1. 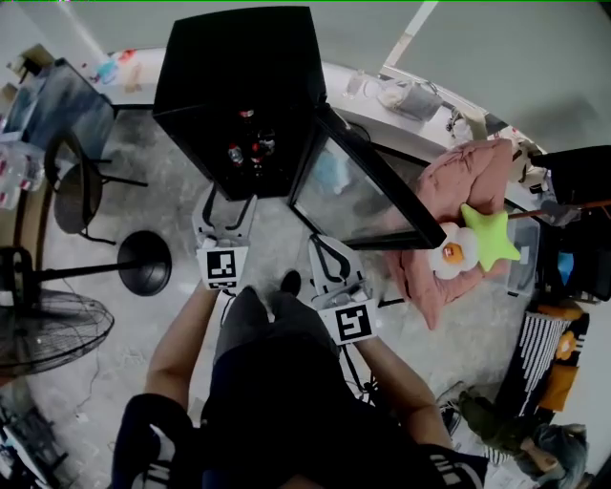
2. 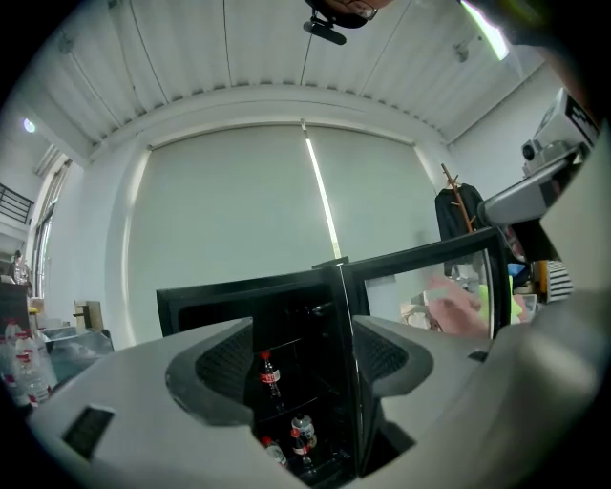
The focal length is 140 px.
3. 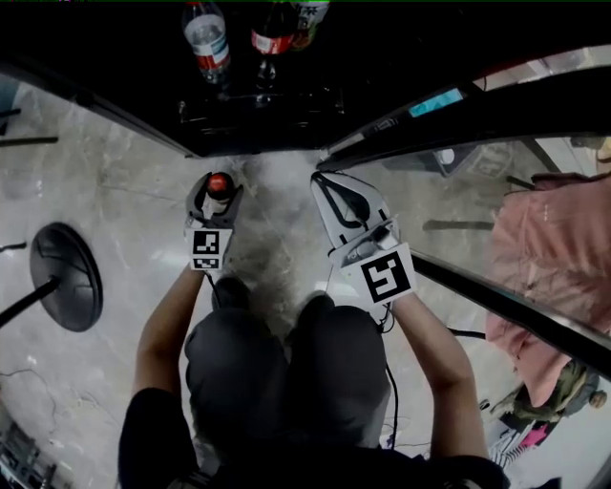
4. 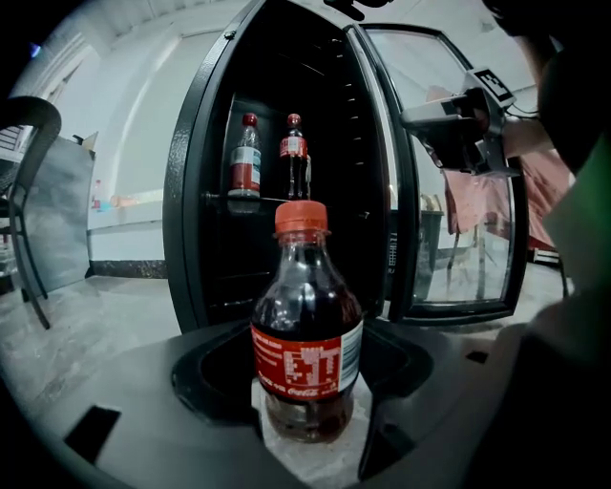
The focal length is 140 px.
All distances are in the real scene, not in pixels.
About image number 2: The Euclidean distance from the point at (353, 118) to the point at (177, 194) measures 216.7 cm.
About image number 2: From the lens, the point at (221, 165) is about 113.8 cm away.
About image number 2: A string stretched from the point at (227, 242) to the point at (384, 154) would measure 206.1 cm.
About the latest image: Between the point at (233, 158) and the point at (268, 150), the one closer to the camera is the point at (233, 158).
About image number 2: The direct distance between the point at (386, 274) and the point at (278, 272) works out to 85.8 cm.
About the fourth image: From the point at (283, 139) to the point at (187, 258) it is 29.9 cm.
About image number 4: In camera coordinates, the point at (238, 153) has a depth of 23.9 cm.
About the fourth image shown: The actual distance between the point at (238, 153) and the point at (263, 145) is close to 23.6 cm.
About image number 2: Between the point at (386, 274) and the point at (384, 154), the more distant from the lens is the point at (384, 154).
